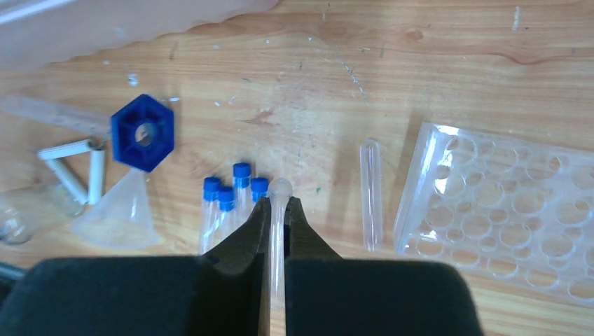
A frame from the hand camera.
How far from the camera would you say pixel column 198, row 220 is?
The depth is 10.1 in.
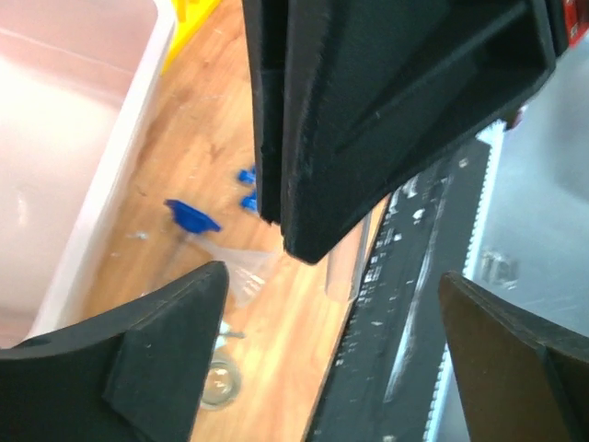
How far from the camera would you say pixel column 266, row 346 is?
The depth is 15.7 in.
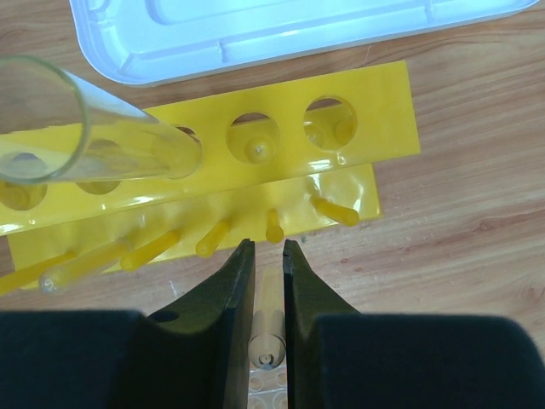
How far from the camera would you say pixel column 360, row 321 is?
The depth is 1.3 in.
